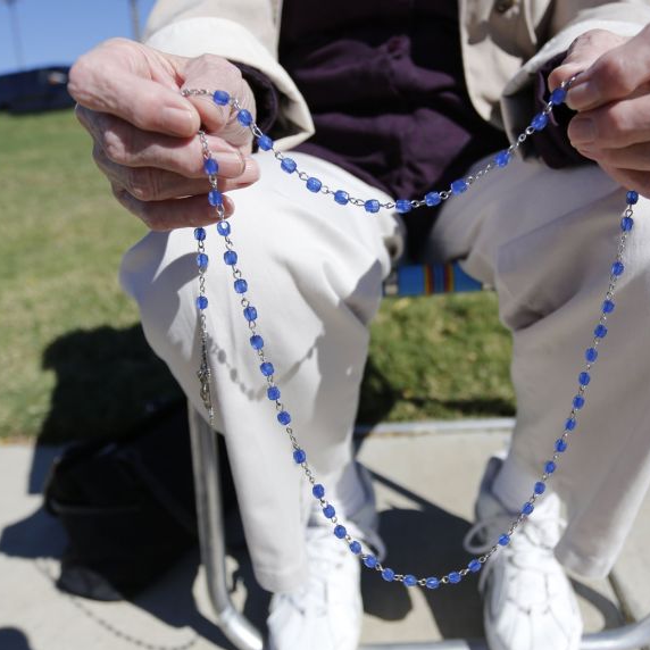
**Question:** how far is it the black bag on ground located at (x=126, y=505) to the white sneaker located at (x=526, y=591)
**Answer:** About 424 millimeters

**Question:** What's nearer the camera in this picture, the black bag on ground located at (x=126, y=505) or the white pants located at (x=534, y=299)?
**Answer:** The white pants

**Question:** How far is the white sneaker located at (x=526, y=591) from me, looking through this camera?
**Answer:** About 910 millimeters

